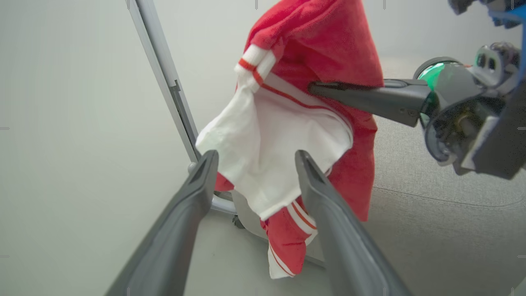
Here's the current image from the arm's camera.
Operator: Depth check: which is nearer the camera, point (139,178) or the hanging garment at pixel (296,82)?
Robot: hanging garment at pixel (296,82)
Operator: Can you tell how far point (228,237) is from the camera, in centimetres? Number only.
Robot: 68.5
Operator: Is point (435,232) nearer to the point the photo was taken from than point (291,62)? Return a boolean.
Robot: False
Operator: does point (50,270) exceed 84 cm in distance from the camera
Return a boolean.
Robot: False
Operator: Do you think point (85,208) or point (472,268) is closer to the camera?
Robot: point (472,268)
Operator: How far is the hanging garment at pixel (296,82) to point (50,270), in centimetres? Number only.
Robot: 58.2
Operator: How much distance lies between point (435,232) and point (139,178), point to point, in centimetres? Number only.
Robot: 62.6
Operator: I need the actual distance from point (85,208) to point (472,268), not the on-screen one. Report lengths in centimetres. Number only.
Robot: 70.6
